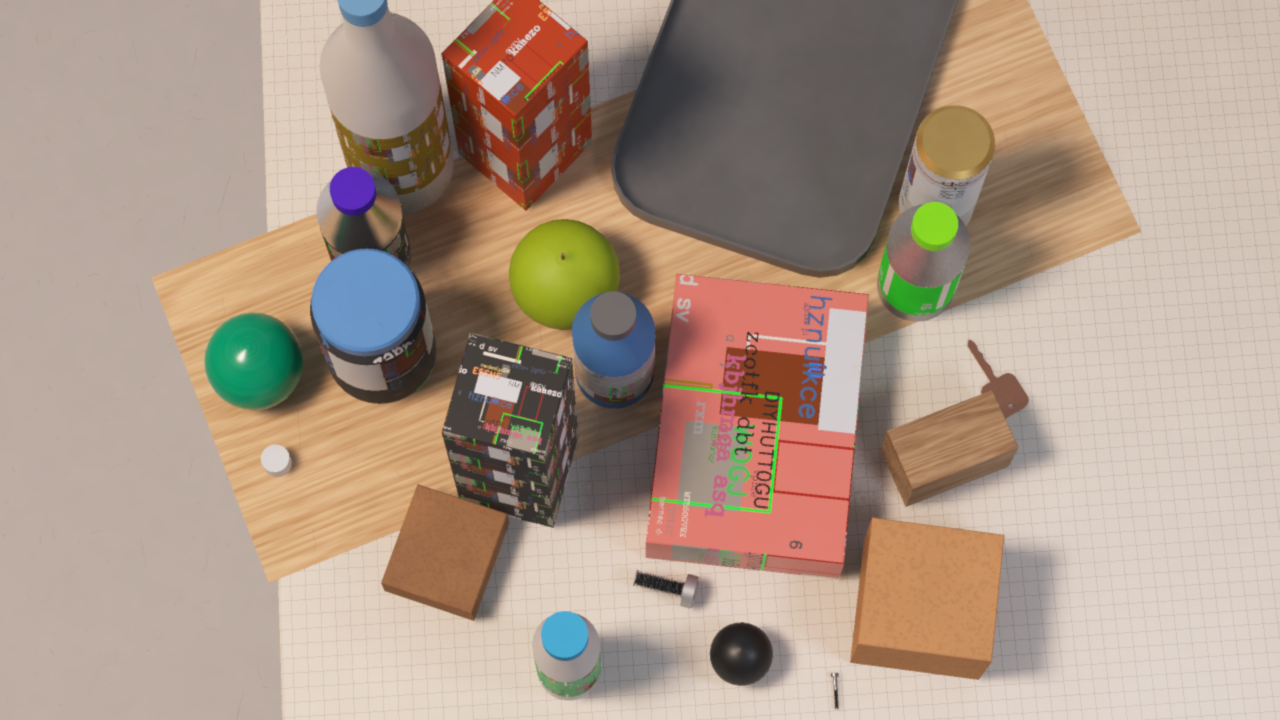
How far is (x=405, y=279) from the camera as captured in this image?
1.821m

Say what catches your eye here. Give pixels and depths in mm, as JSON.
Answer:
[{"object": "bottle", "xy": [567, 655], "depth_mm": 1751}, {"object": "box", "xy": [927, 599], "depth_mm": 1817}]

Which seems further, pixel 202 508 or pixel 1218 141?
pixel 202 508

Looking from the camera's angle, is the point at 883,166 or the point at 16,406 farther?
the point at 16,406

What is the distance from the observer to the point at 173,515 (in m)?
2.849

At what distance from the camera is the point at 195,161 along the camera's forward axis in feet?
9.701

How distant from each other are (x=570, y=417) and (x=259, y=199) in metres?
1.197

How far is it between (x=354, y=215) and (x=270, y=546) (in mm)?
243

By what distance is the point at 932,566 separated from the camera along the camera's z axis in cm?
182.3

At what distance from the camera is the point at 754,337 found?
188.9 cm

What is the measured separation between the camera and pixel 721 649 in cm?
184.3

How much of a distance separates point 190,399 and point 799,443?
1168 mm

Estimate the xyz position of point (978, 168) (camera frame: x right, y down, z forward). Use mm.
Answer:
(225, -128, 1838)

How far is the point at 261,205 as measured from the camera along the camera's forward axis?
9.656ft

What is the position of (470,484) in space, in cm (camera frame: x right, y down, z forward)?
(-11.3, 8.3, 183.9)

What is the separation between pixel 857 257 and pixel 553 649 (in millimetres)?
381

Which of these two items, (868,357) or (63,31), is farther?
(63,31)

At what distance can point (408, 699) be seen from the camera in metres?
1.871
